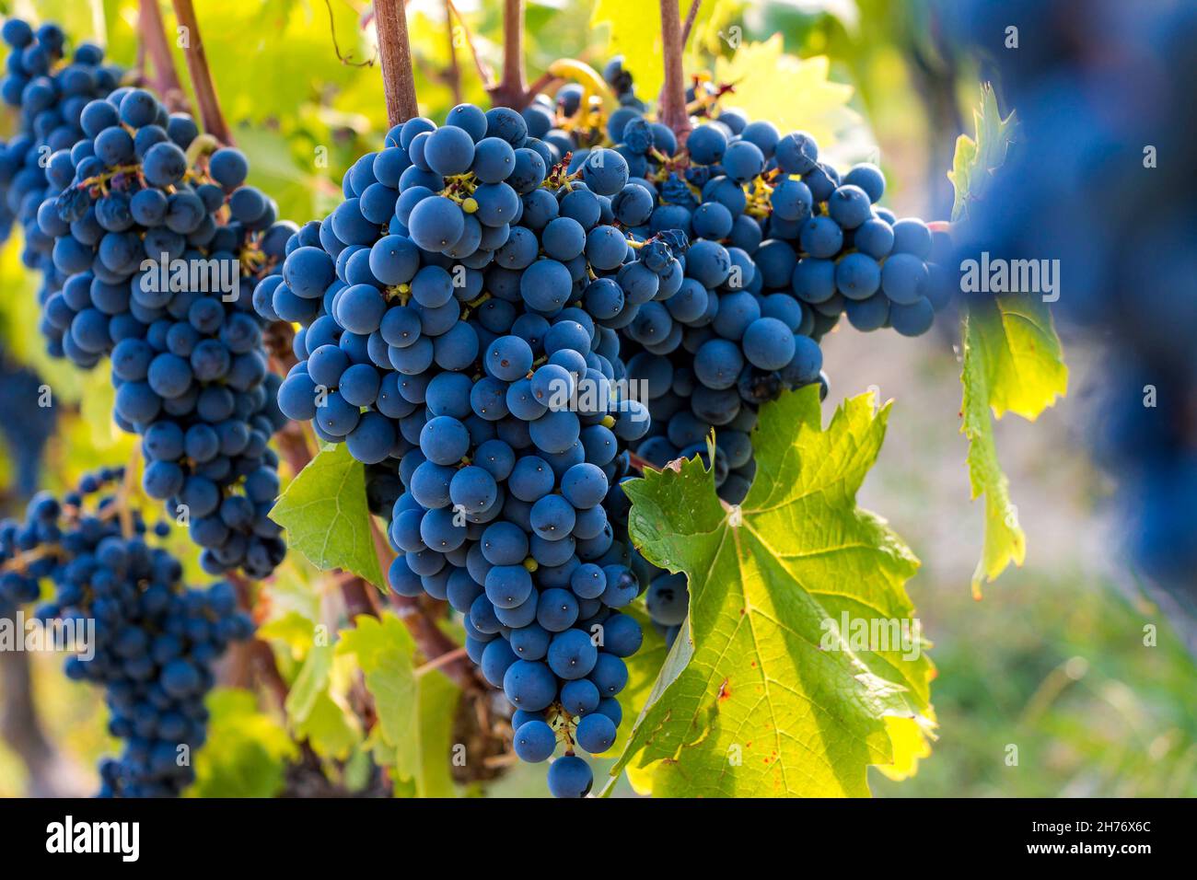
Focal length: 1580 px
Which is at a greater distance from the camera, the green grape leaf at pixel 781,617 or the grape bunch at pixel 490,397? Answer: the green grape leaf
Let me know the depth of the yellow-green leaf at pixel 998,353. Answer: 49.5 centimetres
Which is closer to the camera if you compare pixel 152,660 and pixel 192,449? Answer: pixel 192,449
I need the actual distance from the grape bunch at pixel 490,397 to the green grape leaf at pixel 781,617, not the on-screen one. Answer: 12.2 centimetres
